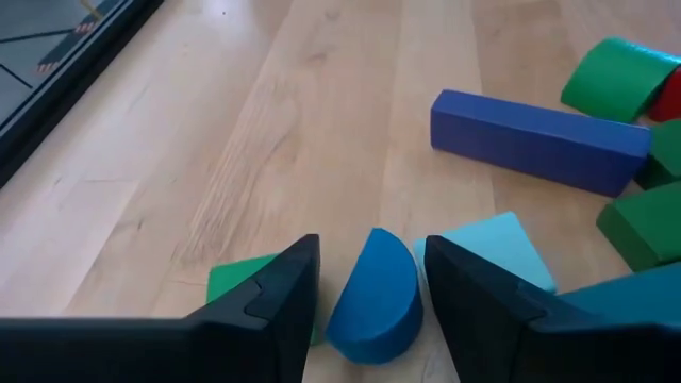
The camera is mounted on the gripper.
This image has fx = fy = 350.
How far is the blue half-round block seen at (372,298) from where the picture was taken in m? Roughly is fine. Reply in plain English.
It's about 0.10 meters away.
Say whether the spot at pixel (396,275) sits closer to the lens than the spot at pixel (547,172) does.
Yes.
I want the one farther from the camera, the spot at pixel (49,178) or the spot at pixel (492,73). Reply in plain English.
The spot at pixel (49,178) is further.
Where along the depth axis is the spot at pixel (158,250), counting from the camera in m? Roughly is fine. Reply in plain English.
About 0.16 meters.
